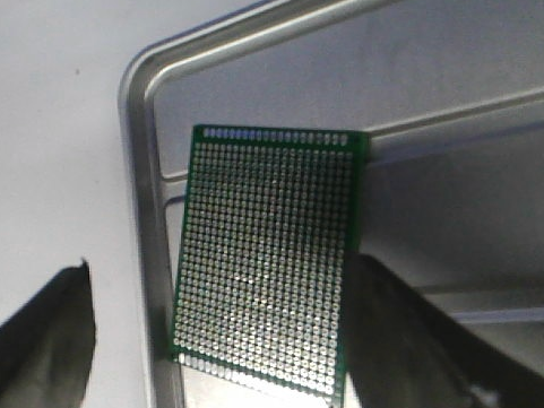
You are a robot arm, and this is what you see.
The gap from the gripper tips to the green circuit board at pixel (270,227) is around 59 mm.
